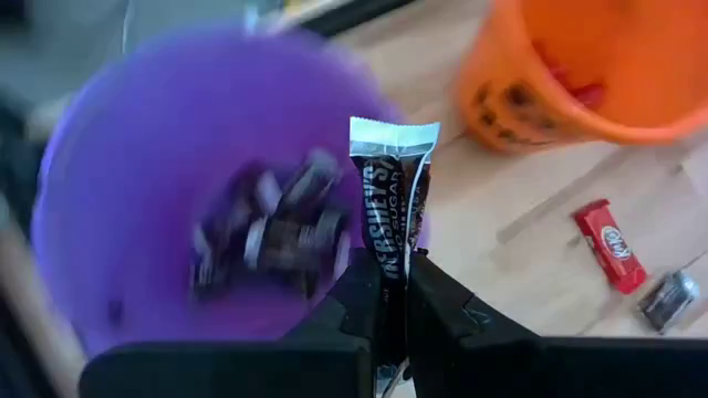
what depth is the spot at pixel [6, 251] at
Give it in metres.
Depth: 0.260 metres.
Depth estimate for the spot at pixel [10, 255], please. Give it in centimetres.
Around 26.0 centimetres.
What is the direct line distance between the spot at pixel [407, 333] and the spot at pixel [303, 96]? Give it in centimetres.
I get 17.6 centimetres.
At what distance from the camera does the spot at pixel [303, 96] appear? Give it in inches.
The spot at pixel [303, 96] sits about 8.8 inches away.
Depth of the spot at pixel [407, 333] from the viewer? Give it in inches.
I'd say 3.3 inches.
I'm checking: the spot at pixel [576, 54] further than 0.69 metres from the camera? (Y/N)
N.
